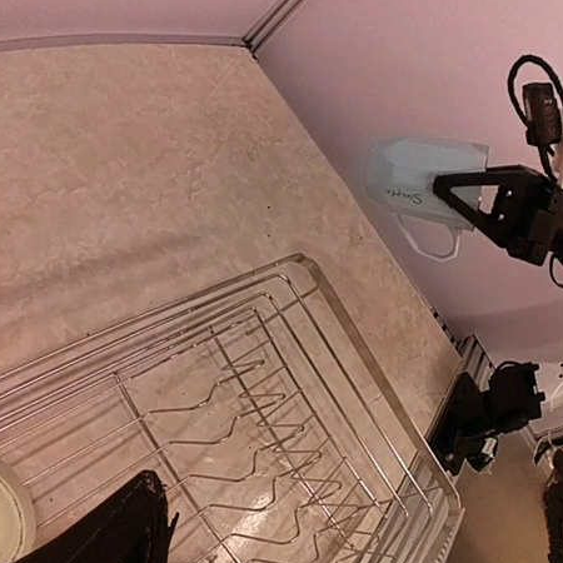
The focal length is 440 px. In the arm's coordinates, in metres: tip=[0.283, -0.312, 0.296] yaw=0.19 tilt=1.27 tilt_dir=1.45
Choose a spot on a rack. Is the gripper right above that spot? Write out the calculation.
Rack: pixel (243, 389)
Going straight down, the gripper lands at: (87, 526)
Offset right in the image ≈ 0.124 m
Offset up in the image ≈ 0.163 m
Image right, in the arm's axes = (cos(yaw), sin(yaw)) = (cos(0.19), sin(0.19)) = (0.982, 0.189)
Image up, in the arm's axes = (-sin(yaw), cos(yaw)) = (-0.189, 0.982)
Move = offset right * image right + offset up * image up = 0.124 * (0.982, 0.189) + 0.163 * (-0.189, 0.982) = (0.091, 0.184) m
Target = tip + move = (0.283, -0.312) + (0.091, 0.184) = (0.374, -0.128) m
Distance to move = sqrt(0.091^2 + 0.184^2) = 0.205 m
Lined up (within 0.02 m)? 0.205 >= 0.02, so no
